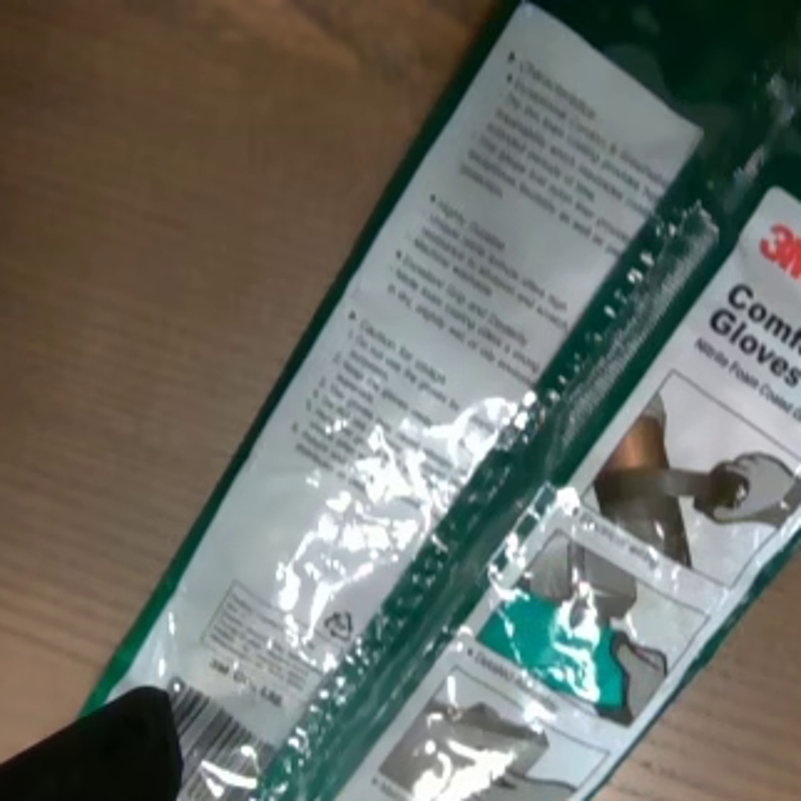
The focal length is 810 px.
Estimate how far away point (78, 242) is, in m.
0.201
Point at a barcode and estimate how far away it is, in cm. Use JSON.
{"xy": [225, 754], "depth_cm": 22.4}
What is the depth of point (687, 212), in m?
0.180
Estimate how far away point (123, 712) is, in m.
0.086
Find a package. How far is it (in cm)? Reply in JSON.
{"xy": [722, 220], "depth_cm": 18.0}
